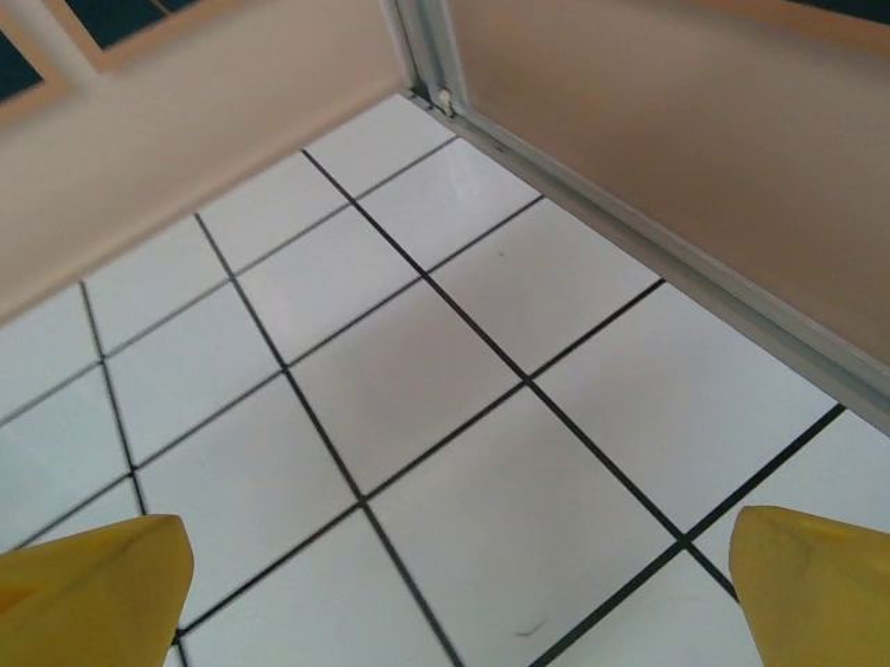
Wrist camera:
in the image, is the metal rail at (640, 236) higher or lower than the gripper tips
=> higher
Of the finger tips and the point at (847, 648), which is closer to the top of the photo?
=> the finger tips
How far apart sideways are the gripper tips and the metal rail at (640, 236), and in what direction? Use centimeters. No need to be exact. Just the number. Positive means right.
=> +12
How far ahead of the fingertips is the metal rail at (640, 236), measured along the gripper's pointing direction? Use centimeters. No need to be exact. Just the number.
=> 26
